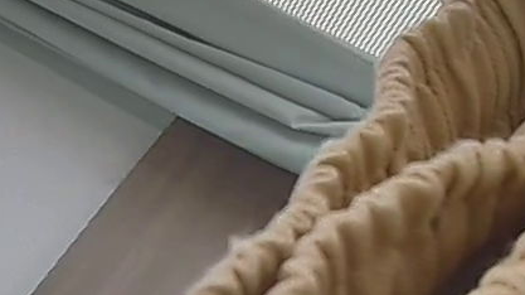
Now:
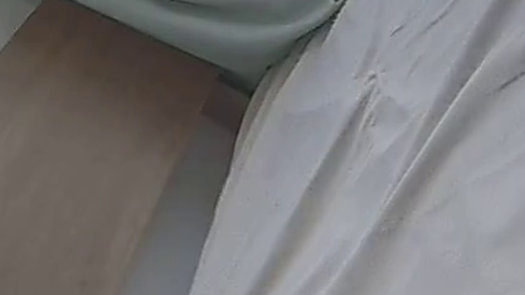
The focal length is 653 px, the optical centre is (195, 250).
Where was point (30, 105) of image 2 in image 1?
[157, 223]
